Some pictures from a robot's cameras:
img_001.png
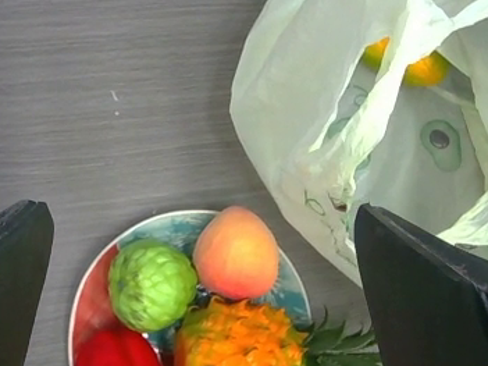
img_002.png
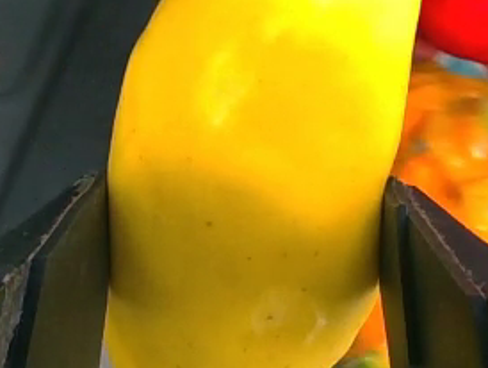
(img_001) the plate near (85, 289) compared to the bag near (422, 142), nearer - the plate
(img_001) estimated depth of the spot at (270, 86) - 43.8cm
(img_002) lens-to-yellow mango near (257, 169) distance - 12.3cm
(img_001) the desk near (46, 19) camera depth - 51.5cm
